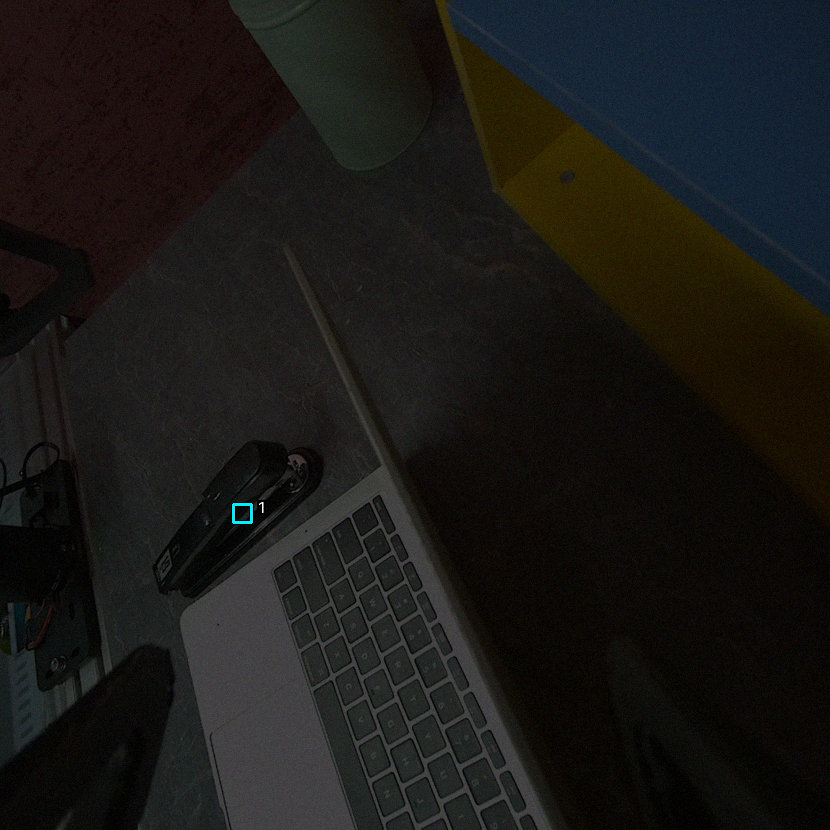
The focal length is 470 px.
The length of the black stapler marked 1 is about 14.7 centimeters.
